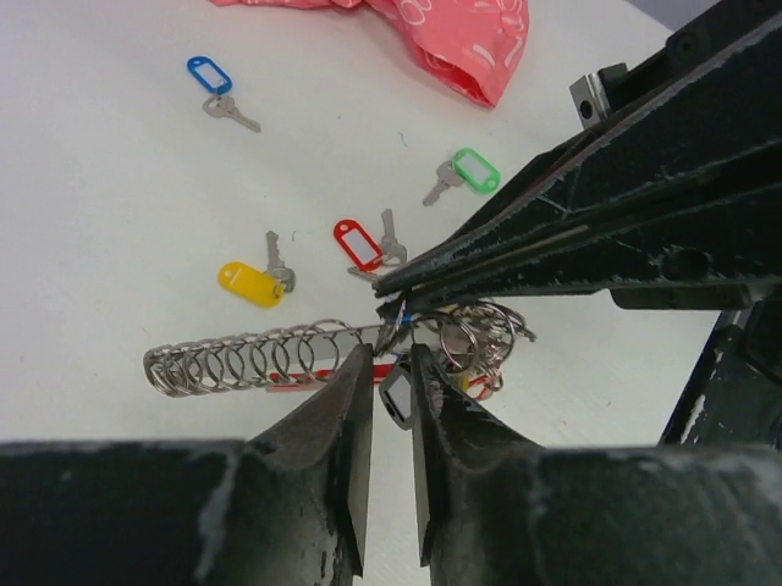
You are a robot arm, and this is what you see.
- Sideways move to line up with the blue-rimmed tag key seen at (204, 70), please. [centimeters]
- left 16.3cm
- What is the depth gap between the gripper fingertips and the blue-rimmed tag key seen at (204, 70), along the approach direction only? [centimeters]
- approximately 33.0cm
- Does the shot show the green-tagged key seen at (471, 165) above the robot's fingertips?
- yes
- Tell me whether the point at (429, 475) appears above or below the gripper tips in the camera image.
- below
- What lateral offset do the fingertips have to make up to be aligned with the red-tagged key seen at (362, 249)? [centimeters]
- left 2.4cm
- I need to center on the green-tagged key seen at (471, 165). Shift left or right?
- right
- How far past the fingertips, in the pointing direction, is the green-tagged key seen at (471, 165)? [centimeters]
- approximately 26.3cm
